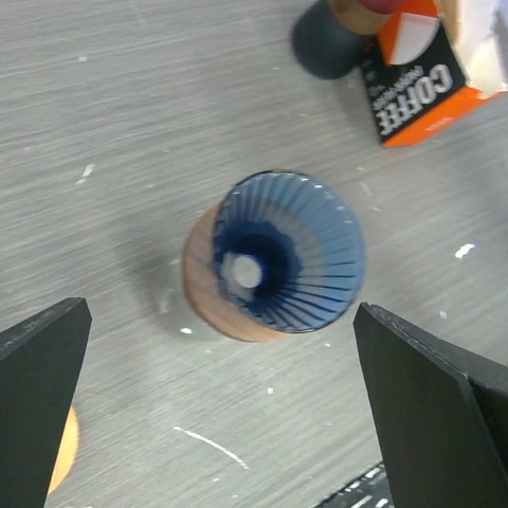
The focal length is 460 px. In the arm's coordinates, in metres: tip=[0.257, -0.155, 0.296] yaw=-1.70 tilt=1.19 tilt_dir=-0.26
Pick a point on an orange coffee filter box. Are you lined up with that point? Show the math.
Orange coffee filter box: at (433, 69)
Spot straight below the gripper: (124, 366)
Error right in the image ≈ 0.280 m
Error up in the image ≈ 0.296 m
Image right, in the arm's axes = (cos(yaw), sin(yaw)) = (cos(-1.70), sin(-1.70)) = (-0.129, -0.992)
Image up, in the arm's axes = (-sin(yaw), cos(yaw)) = (0.992, -0.129)
Move = error right · image right + error up · image up = 0.280 · (-0.129, -0.992) + 0.296 · (0.992, -0.129) = (0.258, -0.316) m
New position = tip + move = (0.257, -0.155) + (0.258, -0.316) = (0.515, -0.471) m
Distance to move = √(0.258² + (-0.316)²) = 0.408 m
Lined up (within 0.02 m)? 0.408 ≥ 0.02, so no
